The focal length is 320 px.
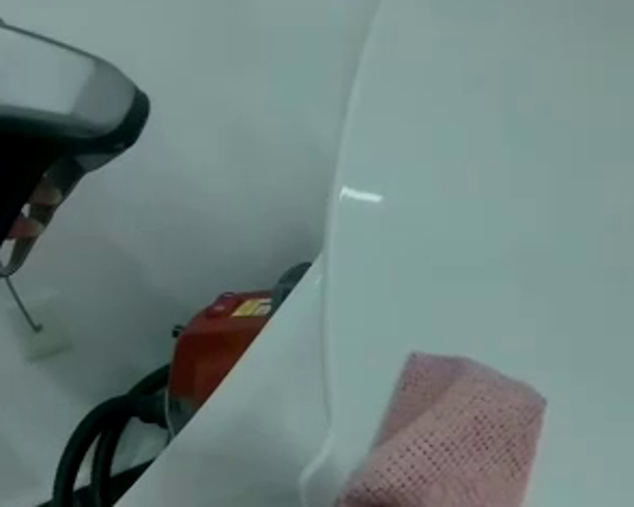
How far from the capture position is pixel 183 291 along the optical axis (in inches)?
22.65

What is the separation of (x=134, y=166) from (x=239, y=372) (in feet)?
1.619

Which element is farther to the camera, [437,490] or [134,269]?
[134,269]

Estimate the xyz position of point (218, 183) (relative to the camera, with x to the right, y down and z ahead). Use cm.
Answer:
(-17.1, -12.5, 59.4)

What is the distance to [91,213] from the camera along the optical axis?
0.484 metres

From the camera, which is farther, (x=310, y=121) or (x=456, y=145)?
(x=310, y=121)

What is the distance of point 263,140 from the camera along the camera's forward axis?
0.632m

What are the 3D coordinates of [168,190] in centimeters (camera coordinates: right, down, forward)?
(-24.0, -11.2, 54.7)

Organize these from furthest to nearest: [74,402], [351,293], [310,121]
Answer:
[310,121] → [74,402] → [351,293]

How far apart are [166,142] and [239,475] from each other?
543mm

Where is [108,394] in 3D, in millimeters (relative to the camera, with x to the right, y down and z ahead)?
(-378, 218, 501)

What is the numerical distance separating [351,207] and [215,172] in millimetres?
515

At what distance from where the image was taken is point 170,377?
36.2 cm

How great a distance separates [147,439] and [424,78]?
62.7 cm

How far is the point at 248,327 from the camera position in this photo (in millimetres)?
339

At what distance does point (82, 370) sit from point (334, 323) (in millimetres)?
560

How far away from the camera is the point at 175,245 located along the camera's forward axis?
0.561 metres

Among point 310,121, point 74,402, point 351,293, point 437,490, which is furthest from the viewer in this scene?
point 310,121

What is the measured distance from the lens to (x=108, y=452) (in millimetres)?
454

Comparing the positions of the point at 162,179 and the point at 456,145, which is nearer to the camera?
the point at 456,145

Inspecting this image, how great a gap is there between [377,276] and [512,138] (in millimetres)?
61

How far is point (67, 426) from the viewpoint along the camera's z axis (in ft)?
1.495

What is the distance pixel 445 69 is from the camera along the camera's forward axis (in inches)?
4.14
